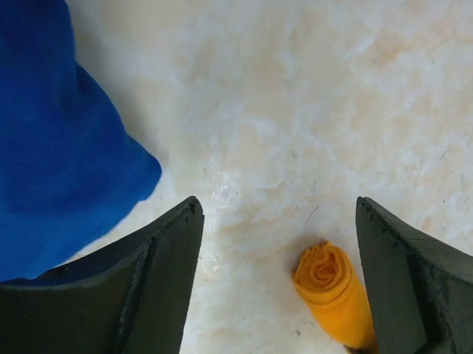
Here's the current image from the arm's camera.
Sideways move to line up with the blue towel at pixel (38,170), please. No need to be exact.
left by 5 inches
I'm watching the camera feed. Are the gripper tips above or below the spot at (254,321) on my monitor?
above
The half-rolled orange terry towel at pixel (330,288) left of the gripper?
no
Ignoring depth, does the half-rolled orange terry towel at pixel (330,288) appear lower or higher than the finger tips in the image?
lower
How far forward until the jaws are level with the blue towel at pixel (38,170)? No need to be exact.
1 inch
